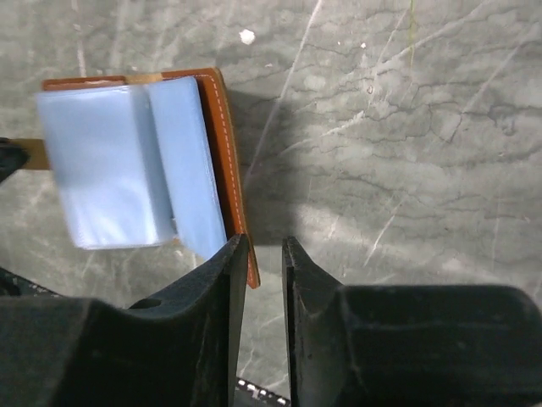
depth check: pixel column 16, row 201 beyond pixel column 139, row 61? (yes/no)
Yes
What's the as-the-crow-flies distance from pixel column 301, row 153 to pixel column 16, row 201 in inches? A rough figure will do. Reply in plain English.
Approximately 11 inches.
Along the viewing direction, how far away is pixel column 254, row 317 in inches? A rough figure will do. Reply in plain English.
8 inches or so.
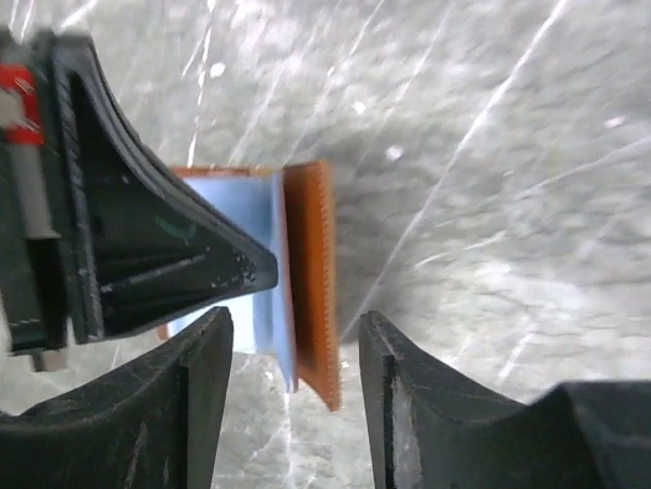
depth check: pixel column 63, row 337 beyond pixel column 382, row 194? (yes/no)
No
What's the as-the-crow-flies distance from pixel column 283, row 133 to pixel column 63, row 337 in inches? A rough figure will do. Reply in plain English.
Approximately 6 inches.
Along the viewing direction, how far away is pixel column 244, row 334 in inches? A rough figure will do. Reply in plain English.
10 inches or so.
